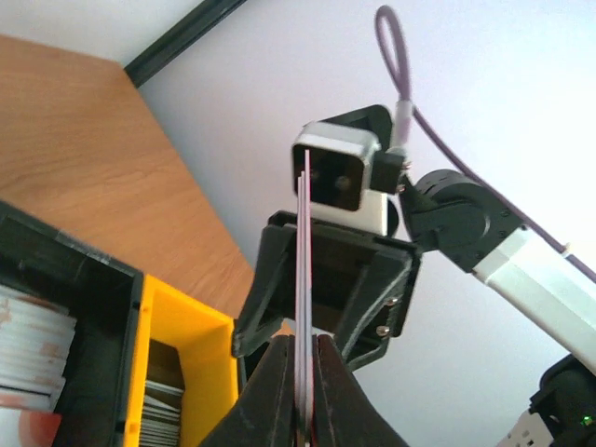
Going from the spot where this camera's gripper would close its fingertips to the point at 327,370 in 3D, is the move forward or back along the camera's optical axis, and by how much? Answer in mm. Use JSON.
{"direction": "back", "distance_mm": 24}

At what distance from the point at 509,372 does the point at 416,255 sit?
0.612 m

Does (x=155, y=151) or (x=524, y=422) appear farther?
(x=155, y=151)

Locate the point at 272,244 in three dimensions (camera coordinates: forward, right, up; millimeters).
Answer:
(210, -13, -11)

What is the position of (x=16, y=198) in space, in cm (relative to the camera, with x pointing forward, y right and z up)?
(33.2, -25.7, 2.4)

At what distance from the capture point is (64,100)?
0.450m

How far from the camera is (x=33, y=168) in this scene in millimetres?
363

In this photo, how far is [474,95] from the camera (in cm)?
56.1

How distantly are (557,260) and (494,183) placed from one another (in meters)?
0.338

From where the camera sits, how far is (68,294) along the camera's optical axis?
0.993ft

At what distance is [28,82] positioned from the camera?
1.355ft

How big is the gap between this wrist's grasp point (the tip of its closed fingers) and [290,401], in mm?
28

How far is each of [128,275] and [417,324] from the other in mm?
549

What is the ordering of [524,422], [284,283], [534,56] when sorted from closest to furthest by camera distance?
[284,283]
[524,422]
[534,56]

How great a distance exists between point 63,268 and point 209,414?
0.184 meters

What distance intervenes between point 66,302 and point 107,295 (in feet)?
0.115

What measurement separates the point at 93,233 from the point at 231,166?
322 millimetres

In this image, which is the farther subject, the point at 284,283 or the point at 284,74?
the point at 284,74

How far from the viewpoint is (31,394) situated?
0.248 m

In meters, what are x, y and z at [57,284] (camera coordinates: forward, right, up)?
(0.291, -0.192, -0.048)

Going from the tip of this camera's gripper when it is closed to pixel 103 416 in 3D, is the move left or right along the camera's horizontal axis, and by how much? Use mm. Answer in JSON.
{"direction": "left", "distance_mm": 127}

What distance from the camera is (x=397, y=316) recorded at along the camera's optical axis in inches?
8.98

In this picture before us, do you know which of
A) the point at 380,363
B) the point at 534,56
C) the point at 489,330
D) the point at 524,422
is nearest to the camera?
the point at 524,422

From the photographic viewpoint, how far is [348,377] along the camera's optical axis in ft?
0.225

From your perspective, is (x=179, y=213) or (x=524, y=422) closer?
(x=524, y=422)

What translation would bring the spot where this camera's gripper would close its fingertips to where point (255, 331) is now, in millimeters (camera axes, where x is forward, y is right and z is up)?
(90, -21, -20)

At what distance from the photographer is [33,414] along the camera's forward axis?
240mm
